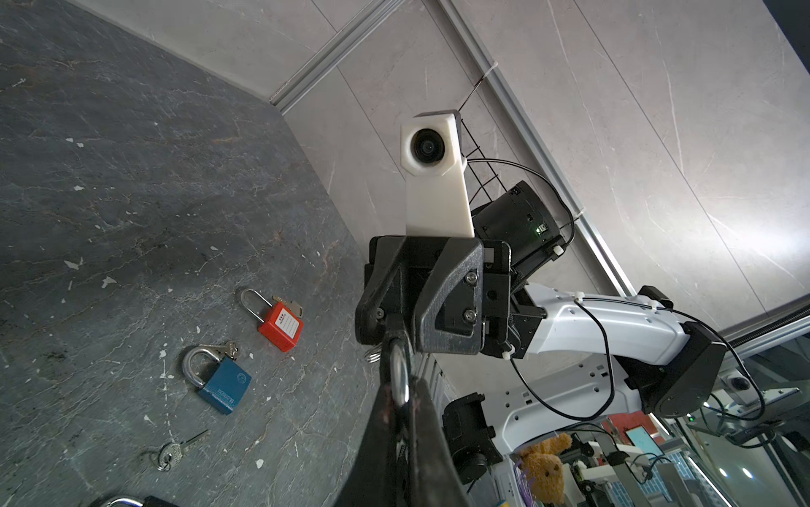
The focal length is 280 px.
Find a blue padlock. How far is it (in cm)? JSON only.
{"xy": [223, 389], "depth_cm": 26.2}
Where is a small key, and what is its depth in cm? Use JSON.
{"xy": [173, 451], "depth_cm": 22.0}
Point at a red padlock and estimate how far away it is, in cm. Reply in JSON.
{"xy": [282, 324], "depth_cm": 35.4}
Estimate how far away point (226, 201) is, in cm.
40.8
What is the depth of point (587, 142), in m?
0.628
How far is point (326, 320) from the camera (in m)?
0.463
